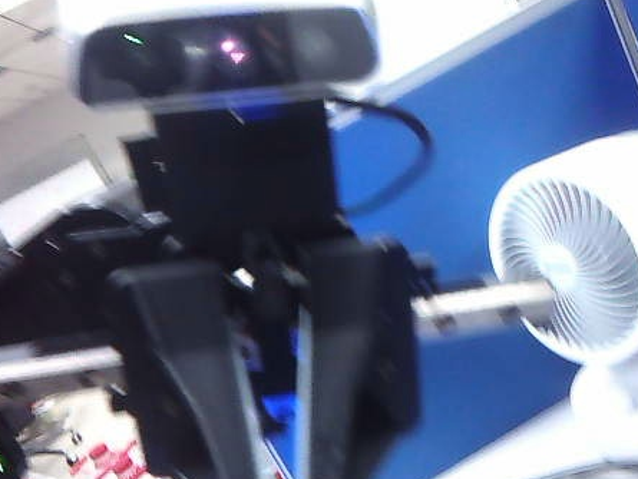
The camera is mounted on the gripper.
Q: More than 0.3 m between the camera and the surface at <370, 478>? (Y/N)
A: N
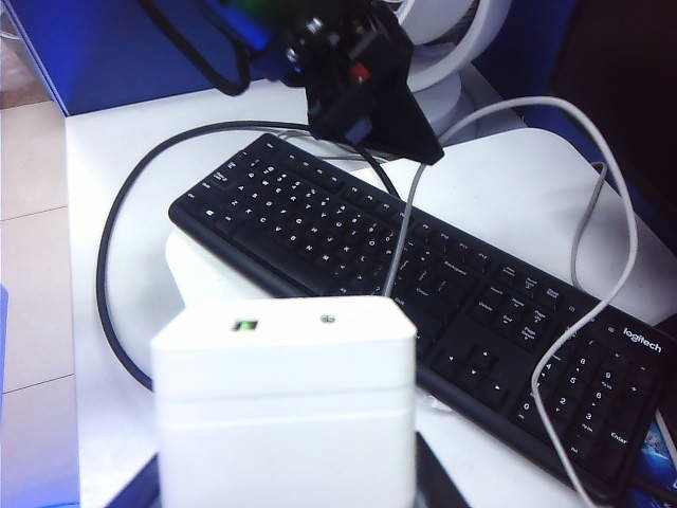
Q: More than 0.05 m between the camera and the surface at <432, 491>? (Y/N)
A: Y
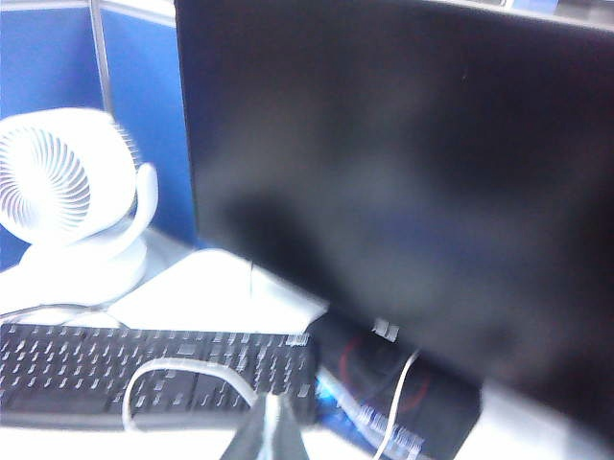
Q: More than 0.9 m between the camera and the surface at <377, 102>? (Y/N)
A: N
